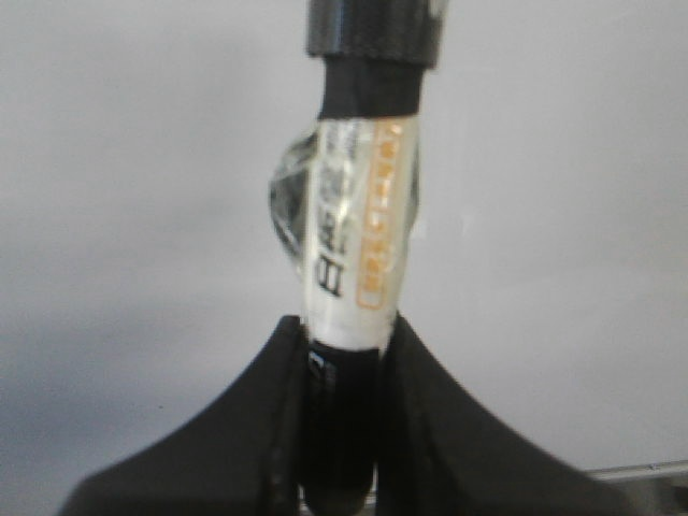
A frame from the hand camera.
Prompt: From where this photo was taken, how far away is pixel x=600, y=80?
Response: 19.3 cm.

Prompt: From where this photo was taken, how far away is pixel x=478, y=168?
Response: 20.6 cm.

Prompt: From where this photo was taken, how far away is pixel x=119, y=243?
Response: 19.5 cm.

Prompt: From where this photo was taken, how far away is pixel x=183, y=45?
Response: 15.9 cm.

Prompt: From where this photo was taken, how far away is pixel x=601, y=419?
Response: 33.7 cm.

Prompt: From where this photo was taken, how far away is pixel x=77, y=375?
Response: 23.2 cm.

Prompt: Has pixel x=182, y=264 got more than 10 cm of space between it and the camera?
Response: Yes.

